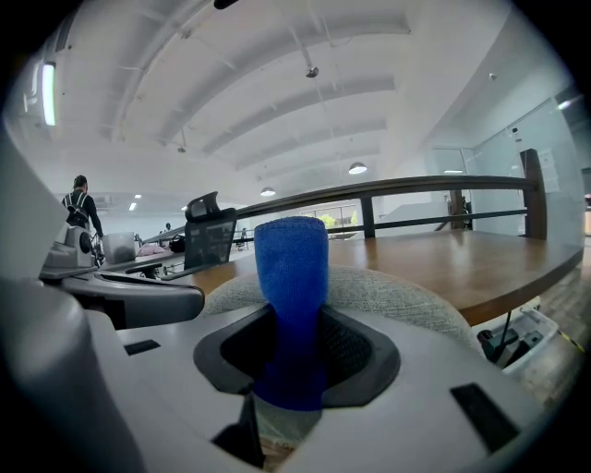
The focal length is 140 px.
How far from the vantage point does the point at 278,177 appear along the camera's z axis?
5622 millimetres

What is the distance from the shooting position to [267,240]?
9.6 centimetres

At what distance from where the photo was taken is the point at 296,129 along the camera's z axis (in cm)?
337.5

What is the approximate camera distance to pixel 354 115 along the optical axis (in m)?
2.797

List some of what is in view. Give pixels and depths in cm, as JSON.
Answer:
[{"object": "cloth", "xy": [290, 276], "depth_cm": 9.0}]

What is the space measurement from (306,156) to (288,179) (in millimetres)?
1458

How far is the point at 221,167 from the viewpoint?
167.61 inches

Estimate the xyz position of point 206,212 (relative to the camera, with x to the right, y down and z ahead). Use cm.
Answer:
(-59.1, -15.3, 81.7)

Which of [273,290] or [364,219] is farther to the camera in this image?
[364,219]

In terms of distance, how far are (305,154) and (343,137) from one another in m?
1.389

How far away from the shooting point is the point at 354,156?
4.402m

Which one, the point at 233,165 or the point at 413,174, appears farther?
the point at 233,165

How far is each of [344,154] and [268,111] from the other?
290.8 cm

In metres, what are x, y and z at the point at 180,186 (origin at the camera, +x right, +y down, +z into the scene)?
(-3.859, -1.638, 3.718)

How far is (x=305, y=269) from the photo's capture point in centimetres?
9.2

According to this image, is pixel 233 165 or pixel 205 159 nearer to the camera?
pixel 205 159

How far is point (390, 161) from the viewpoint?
3635mm

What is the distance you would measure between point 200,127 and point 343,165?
4.741 metres
